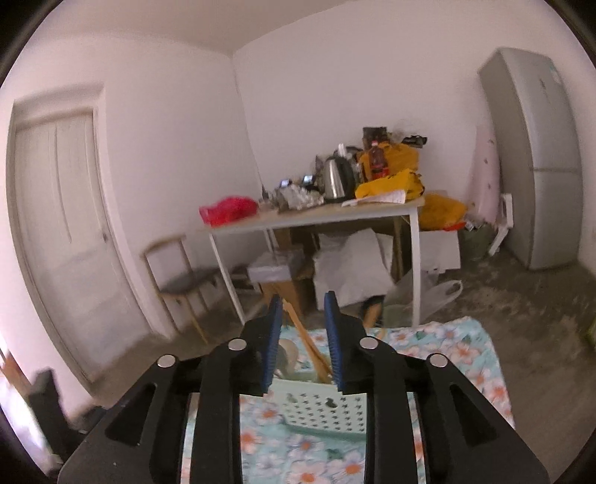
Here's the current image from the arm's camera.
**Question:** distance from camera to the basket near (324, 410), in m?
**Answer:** It's roughly 0.251 metres from the lens.

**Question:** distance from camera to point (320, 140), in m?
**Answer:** It's roughly 2.022 metres from the lens.

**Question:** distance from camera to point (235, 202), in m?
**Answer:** It's roughly 1.231 metres from the lens.

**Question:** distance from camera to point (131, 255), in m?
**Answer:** It's roughly 1.232 metres from the lens.

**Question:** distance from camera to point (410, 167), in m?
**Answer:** It's roughly 1.340 metres from the lens.

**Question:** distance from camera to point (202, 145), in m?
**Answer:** It's roughly 1.810 metres from the lens.

